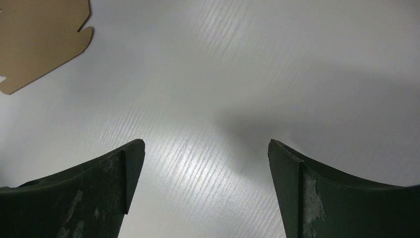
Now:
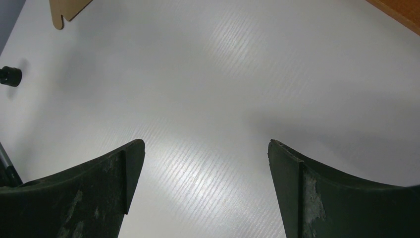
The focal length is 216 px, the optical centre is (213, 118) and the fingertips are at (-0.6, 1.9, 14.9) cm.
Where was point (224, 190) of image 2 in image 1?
[215, 184]
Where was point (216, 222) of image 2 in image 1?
[210, 219]
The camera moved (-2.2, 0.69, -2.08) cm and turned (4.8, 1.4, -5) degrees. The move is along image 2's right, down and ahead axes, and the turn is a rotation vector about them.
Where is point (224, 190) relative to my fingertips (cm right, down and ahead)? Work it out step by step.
In image 1: (215, 184)
Lens distortion: small
Corrected for the turn = (215, 184) rotated by (-4.8, -1.4, 5) degrees = (203, 204)
Parallax in x = 203 - 224 = -21 px
Pixels from centre = 203 - 213 = -10 px
Depth = (focal length * move right - pixels from centre * move ahead) / parallax = (216 * (-2.2) - (-10) * (-2.08)) / (-21) = (-475.2 - 20.8) / (-21) = -496 / (-21) = 23.6 cm
Right of the camera = (x - centre x) * depth / focal length = (224 - 213) * 23.6 / 216 = 1.2 cm
Down from the camera = (y - centre y) * depth / focal length = (190 - 118) * 23.6 / 216 = 7.9 cm
From the fingertips = (right, down, depth) - fingertips = (1.2, 7.9, 23.6) - (-0.6, 1.9, 14.9) = (1.8, 6.0, 8.7) cm
Between the fingers? no
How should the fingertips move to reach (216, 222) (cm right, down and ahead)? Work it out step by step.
In image 1: (210, 219)
Lens distortion: small
Corrected for the turn = (210, 219) rotated by (-4.8, -1.4, 5) degrees = (194, 241)
Parallax in x = 194 - 216 = -22 px
Pixels from centre = 194 - 213 = -19 px
Depth = (focal length * move right - pixels from centre * move ahead) / parallax = (216 * (-2.2) - (-19) * (-2.08)) / (-22) = (-475.2 - 39.52) / (-22) = -514.72 / (-22) = 23.4 cm
Right of the camera = (x - centre x) * depth / focal length = (216 - 213) * 23.4 / 216 = 0.3 cm
Down from the camera = (y - centre y) * depth / focal length = (222 - 118) * 23.4 / 216 = 11.3 cm
From the fingertips = (right, down, depth) - fingertips = (0.3, 11.3, 23.4) - (-0.6, 1.9, 14.9) = (0.9, 9.4, 8.5) cm
Between the fingers? no
